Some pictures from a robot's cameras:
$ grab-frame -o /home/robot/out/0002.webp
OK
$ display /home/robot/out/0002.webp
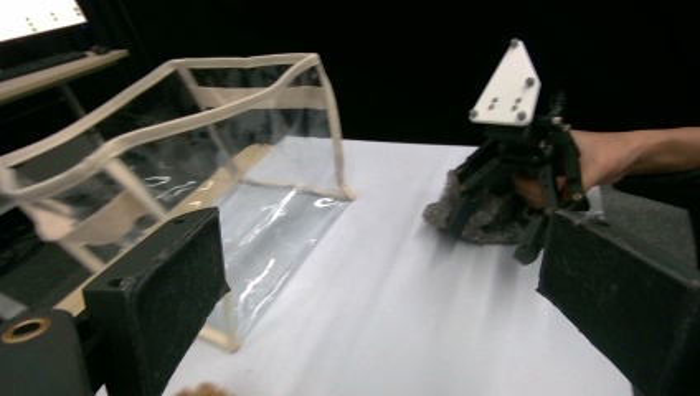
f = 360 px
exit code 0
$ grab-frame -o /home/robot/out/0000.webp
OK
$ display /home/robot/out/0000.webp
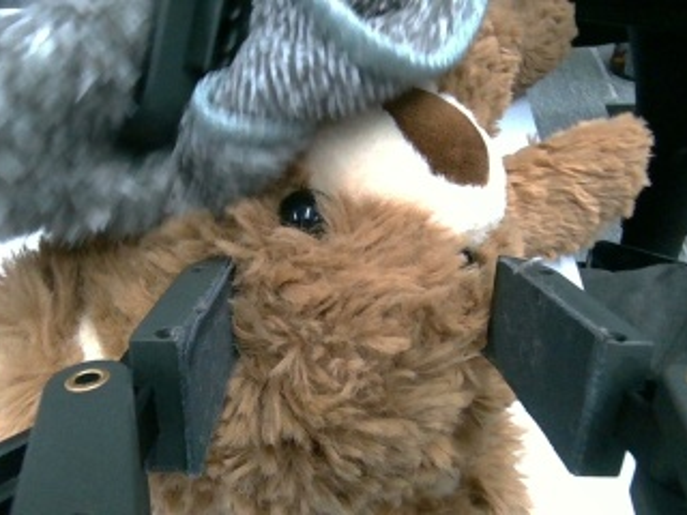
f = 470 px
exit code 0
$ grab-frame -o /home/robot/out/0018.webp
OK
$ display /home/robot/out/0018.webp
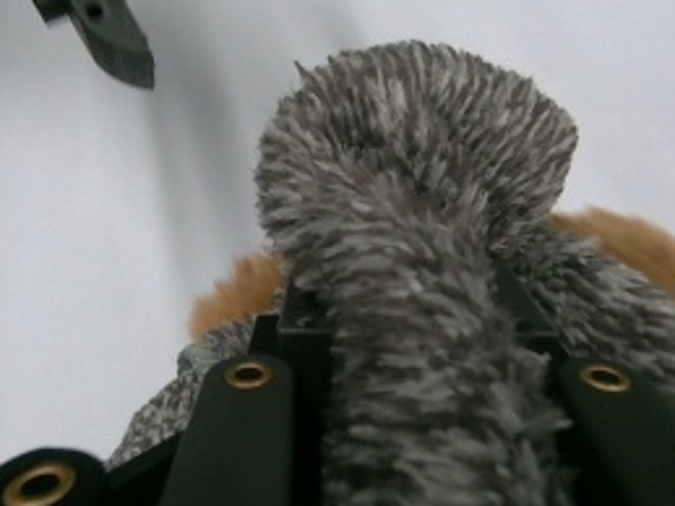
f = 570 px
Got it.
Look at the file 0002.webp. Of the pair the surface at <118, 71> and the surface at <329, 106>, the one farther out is the surface at <118, 71>.
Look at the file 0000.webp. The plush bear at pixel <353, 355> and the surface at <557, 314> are 1.6 in apart.
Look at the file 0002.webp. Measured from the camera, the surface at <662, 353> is 2.6 in away.
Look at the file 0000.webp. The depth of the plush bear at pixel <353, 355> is 3.9 in.
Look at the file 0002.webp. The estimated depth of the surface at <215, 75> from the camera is 16.7 in.
